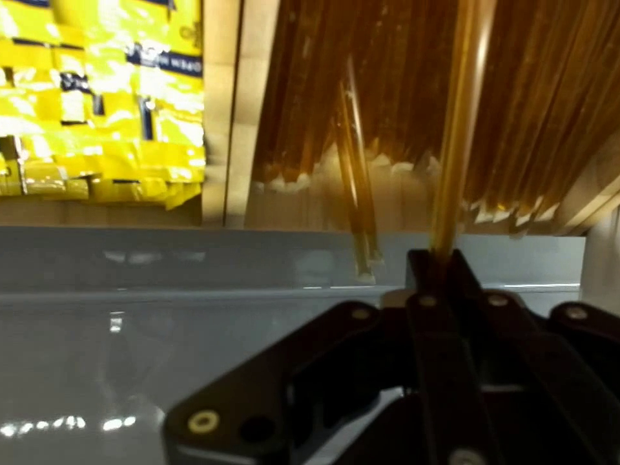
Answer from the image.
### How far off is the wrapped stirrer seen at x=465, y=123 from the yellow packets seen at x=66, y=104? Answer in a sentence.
In the real scene, the yellow packets seen at x=66, y=104 and the wrapped stirrer seen at x=465, y=123 are separated by 12.0 cm, point to point.

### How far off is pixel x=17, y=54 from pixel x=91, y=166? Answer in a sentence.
In the real scene, pixel x=91, y=166 and pixel x=17, y=54 are separated by 4.3 cm, point to point.

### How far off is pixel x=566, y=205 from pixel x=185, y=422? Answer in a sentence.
In the real scene, pixel x=185, y=422 and pixel x=566, y=205 are separated by 19.1 cm, point to point.

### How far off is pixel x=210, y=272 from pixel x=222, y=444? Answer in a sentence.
In the real scene, pixel x=222, y=444 and pixel x=210, y=272 are separated by 19.9 cm, point to point.

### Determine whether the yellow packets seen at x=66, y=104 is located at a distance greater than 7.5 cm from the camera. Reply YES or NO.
YES

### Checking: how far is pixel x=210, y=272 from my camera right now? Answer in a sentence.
From the viewpoint of this photo, pixel x=210, y=272 is 27.7 cm away.

